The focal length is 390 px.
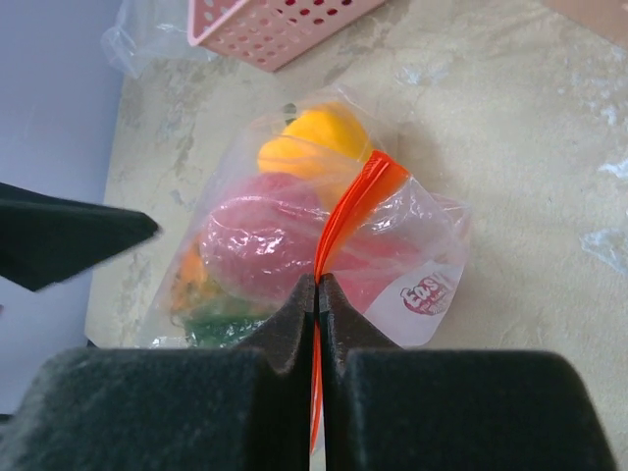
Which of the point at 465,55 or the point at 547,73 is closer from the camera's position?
the point at 547,73

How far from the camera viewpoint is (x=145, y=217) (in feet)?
0.54

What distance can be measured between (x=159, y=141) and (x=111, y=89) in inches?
10.47

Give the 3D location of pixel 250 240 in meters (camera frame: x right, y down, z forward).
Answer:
(-0.035, 0.000, 0.196)

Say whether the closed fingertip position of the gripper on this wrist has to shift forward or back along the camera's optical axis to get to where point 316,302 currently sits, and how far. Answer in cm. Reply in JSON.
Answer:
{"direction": "back", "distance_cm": 3.5}

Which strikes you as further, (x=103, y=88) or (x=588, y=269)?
(x=103, y=88)

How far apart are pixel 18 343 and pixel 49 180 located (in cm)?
28.8

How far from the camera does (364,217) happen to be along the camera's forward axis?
0.431 ft

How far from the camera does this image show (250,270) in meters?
0.20

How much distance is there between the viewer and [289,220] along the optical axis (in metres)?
0.19

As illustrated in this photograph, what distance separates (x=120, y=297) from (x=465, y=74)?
1.879 feet

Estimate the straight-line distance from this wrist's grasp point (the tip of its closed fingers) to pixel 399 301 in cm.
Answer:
5.8

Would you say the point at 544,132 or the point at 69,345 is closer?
the point at 544,132

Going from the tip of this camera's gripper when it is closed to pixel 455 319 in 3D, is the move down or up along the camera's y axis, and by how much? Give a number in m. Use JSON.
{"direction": "down", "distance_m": 0.032}

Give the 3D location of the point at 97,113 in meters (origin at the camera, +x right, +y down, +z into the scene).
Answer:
(-0.412, -0.235, 0.704)

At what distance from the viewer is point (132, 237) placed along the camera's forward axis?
0.17 metres

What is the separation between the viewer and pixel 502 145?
22.6 centimetres

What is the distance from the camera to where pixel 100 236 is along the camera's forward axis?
0.536 ft

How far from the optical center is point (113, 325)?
606mm

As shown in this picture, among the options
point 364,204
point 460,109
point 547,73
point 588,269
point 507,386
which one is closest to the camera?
point 507,386

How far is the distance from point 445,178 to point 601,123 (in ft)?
0.28

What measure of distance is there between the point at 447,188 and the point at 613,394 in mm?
138

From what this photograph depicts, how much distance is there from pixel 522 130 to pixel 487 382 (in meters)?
0.23

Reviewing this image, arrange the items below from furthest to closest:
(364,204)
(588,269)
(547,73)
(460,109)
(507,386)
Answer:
(460,109), (547,73), (588,269), (364,204), (507,386)

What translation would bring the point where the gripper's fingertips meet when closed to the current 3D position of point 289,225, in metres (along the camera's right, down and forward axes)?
(-0.014, -0.024, 0.043)

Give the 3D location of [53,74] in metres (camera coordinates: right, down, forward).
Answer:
(-0.459, -0.286, 0.653)

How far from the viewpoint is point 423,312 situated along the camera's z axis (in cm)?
20.4
